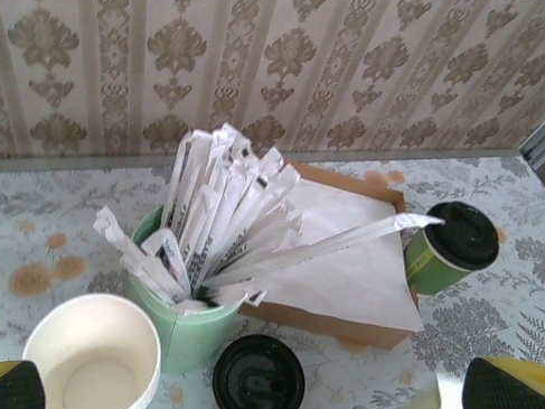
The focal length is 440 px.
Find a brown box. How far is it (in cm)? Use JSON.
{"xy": [331, 319], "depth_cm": 46.5}
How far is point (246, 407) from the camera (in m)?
0.426
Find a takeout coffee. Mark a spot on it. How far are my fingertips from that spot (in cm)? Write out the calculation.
Where the fingertips would meet: pixel (253, 378), depth ~ 9.4 cm
Takeout coffee: pixel (452, 245), depth ~ 47.4 cm
Forward = object depth - fingertip depth = 47.4 - 9.4 = 38.0 cm
Right of the fingertips ~ 22.4 cm
Down from the fingertips ~ -0.5 cm
Distance = sqrt(forward**2 + right**2 + down**2) = sqrt(38.0**2 + 22.4**2 + (-0.5)**2) = 44.1 cm
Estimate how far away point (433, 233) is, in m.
0.488
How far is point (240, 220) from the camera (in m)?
0.343
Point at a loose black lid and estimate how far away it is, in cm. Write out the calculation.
Position in the image: (259, 381)
Opposite edges: (219, 408), (295, 357)
Apparent span = sqrt((295 - 219)**2 + (408 - 357)**2) = 92 px
True span ~ 9.1 cm
Distance from the camera = focal length * true span / apparent span = 440 * 9.1 / 92 = 43.5 cm
